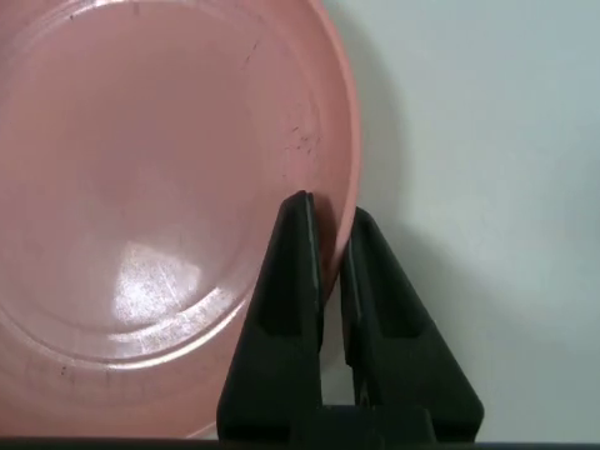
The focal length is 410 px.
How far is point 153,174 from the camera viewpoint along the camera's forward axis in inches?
6.08

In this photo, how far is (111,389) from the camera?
143mm

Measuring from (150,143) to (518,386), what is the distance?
154 millimetres

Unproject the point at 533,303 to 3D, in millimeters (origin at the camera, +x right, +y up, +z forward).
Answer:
(77, -26, 134)

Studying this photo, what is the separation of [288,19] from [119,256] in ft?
0.346

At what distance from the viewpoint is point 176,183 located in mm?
152

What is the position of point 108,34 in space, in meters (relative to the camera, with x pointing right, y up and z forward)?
(-0.078, 0.078, 0.164)

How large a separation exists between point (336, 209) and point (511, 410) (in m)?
0.086

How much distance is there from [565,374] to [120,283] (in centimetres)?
15.5

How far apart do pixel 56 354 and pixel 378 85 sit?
155mm

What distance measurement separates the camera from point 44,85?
16.7 cm

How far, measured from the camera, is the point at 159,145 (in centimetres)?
15.5

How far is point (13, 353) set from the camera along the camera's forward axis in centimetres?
15.0

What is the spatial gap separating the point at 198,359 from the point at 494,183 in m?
0.120

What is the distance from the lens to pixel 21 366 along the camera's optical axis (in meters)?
0.148

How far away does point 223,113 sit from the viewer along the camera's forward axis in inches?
5.93

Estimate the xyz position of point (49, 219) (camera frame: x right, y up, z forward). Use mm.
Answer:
(-99, 2, 159)

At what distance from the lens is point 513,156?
0.143 m
